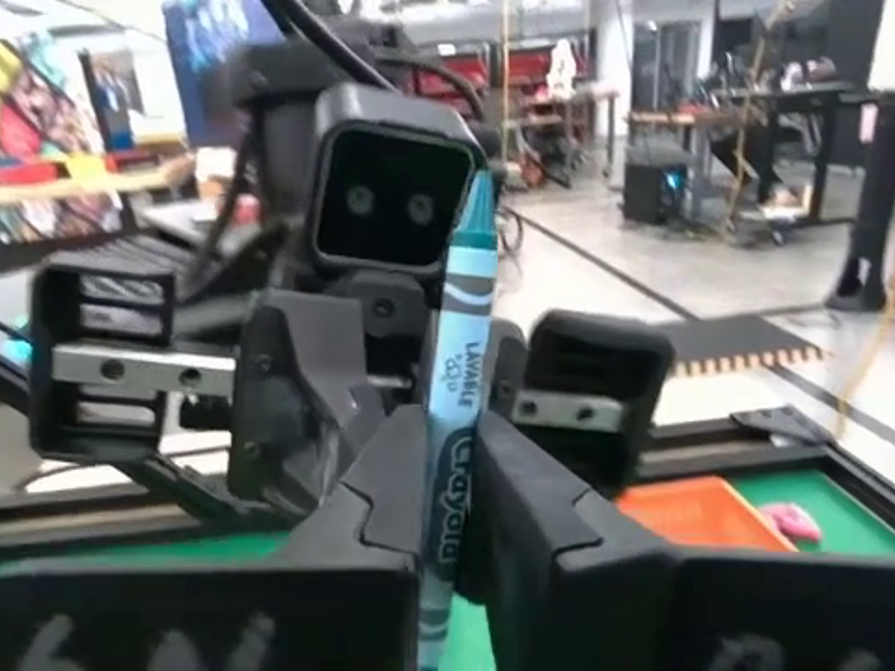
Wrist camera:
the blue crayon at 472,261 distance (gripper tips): 34 millimeters
